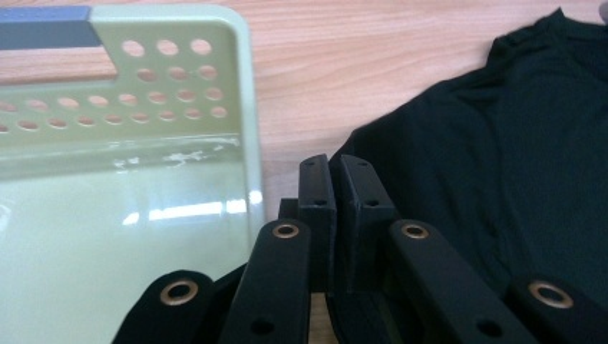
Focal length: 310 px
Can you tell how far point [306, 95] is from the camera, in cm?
That's 22.2 centimetres.
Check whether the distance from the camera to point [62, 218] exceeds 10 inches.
No.
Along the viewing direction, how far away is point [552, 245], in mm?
That's 183 millimetres.
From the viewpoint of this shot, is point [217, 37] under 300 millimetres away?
Yes.
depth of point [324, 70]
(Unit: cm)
Close to 23.3 centimetres.
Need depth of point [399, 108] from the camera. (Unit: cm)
Roughly 22.1 centimetres.
